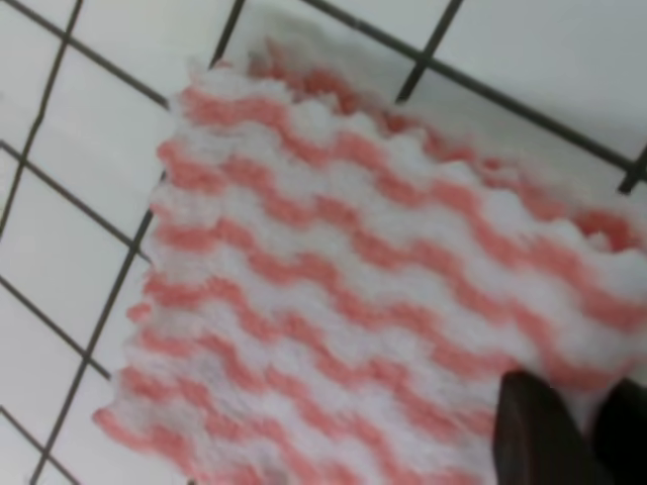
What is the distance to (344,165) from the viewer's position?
0.419 feet

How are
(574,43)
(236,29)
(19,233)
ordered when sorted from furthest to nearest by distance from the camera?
(19,233), (236,29), (574,43)

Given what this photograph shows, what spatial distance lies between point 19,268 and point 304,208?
110 mm

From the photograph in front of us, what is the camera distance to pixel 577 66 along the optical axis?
0.407 ft

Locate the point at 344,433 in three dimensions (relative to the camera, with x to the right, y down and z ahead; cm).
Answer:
(0.7, 3.8, 13.4)

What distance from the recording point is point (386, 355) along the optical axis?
12.8 centimetres

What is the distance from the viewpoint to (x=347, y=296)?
0.428 feet

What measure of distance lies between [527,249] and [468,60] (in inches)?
1.74

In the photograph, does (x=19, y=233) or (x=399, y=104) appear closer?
(x=399, y=104)

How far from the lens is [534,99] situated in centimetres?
12.8

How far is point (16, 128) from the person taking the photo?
18.6cm

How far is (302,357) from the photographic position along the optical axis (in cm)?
13.6

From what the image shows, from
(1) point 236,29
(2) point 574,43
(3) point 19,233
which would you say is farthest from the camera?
(3) point 19,233

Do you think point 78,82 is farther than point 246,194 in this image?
Yes

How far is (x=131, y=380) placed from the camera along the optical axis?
152 mm

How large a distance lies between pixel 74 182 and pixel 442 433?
0.125 metres

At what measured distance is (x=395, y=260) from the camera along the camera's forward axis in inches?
4.95

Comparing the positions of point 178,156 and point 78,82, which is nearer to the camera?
point 178,156

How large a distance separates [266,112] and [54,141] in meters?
0.082

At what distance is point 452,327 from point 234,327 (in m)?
0.050

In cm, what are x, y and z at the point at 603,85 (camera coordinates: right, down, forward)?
(5.7, -3.5, 12.3)

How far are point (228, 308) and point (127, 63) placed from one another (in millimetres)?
76

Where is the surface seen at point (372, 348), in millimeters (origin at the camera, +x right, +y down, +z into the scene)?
(13, 18, 129)
